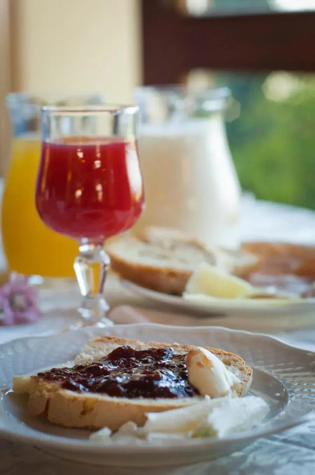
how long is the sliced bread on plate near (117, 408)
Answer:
I'd guess 12.1 cm.
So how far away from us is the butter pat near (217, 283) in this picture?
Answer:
About 76.6 cm from the camera.
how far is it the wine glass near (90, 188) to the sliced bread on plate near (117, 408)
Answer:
Looks like 23.5 cm.
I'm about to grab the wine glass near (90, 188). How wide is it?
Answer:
7.2 cm, roughly.
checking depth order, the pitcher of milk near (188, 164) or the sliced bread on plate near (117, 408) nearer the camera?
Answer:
Going with the sliced bread on plate.
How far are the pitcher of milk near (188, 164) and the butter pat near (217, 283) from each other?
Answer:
Straight line: 23.3 cm.
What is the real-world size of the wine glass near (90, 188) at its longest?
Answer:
Roughly 15.0 cm.
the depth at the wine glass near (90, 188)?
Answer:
Roughly 73.0 cm.
